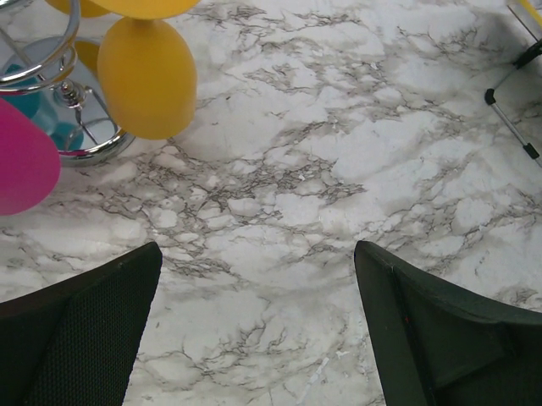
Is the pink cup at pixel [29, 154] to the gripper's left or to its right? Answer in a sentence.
The lateral correction needed for the pink cup at pixel [29, 154] is to the left.

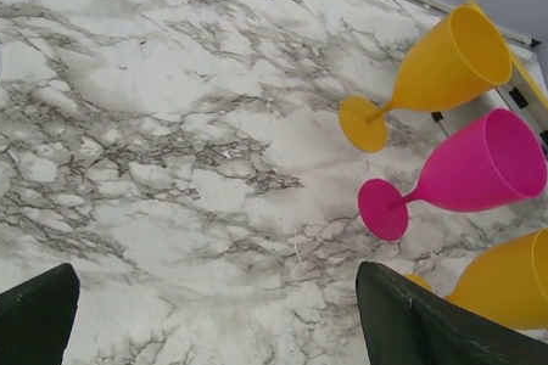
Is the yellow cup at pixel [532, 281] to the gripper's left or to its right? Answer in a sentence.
The lateral correction needed for the yellow cup at pixel [532, 281] is to the right.

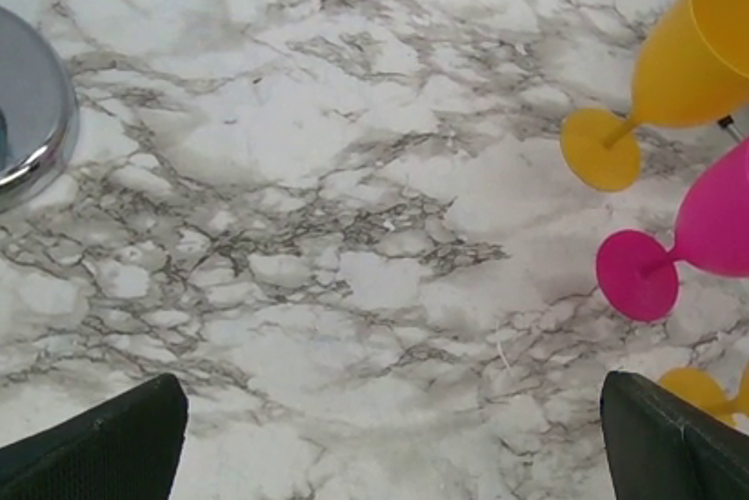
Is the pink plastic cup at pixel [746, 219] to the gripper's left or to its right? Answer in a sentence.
The lateral correction needed for the pink plastic cup at pixel [746, 219] is to the right.

